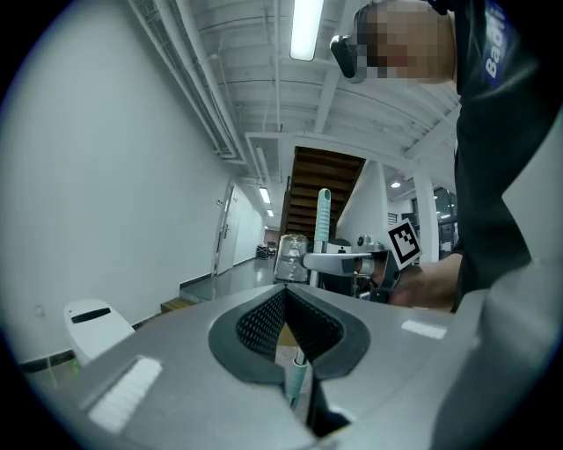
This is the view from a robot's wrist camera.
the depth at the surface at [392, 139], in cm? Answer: Roughly 147.9 cm.
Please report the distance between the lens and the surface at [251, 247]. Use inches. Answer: Roughly 179.8 in.
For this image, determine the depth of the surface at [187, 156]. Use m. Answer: Roughly 1.348 m.
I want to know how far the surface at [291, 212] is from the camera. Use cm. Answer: Roughly 294.6 cm.
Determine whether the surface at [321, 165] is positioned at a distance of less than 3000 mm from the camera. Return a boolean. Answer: True
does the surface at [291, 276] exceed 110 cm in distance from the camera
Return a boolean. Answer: True
